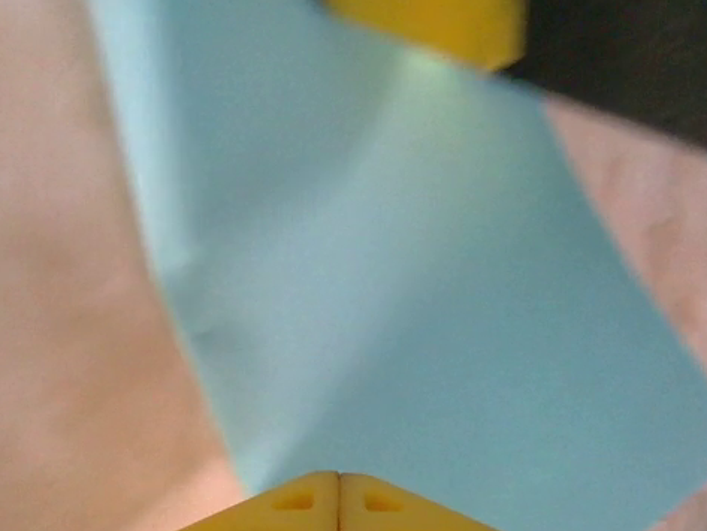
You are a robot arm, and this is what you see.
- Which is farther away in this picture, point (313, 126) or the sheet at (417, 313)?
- The sheet at (417, 313), it's more distant.
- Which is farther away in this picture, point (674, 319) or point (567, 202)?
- Point (674, 319), it's more distant.
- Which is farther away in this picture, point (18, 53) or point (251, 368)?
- Point (251, 368), it's more distant.
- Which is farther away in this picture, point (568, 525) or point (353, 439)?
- Point (568, 525), it's more distant.
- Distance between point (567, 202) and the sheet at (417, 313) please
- About 6.2 centimetres apart.
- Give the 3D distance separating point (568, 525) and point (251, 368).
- Estimated: 14.4 centimetres.
